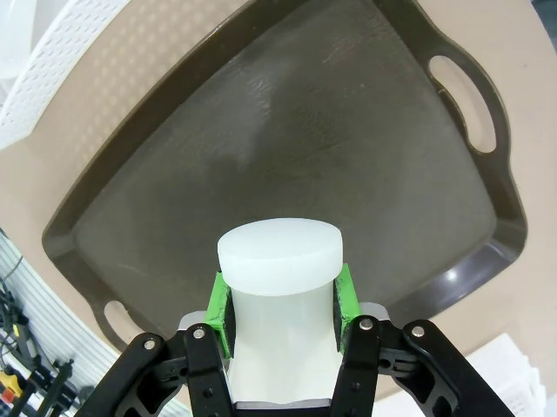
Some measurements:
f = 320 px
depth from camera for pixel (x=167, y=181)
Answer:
24.7 cm
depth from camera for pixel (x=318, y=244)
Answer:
11.4 cm
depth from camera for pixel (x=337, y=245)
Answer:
11.5 cm
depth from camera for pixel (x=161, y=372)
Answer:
9.2 cm
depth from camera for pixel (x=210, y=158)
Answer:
23.7 cm
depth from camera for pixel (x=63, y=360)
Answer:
61.9 cm
